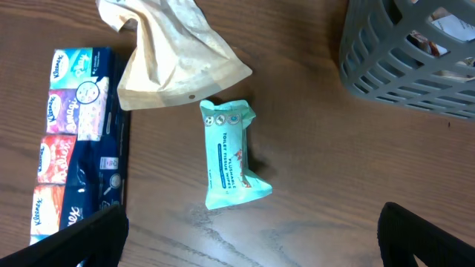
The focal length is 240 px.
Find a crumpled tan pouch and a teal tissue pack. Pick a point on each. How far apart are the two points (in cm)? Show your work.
Crumpled tan pouch: at (174, 58), depth ~ 28.7 cm
Teal tissue pack: at (231, 152), depth ~ 25.9 cm
Difference across the image ~ 12.9 cm
Depth difference = 28.7 - 25.9 = 2.8 cm
Total distance = sqrt(difference across the image**2 + depth difference**2) = sqrt(12.9**2 + 2.8**2) = 13.2 cm
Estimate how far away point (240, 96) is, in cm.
31.6
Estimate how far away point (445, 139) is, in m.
0.29
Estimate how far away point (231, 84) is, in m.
0.30
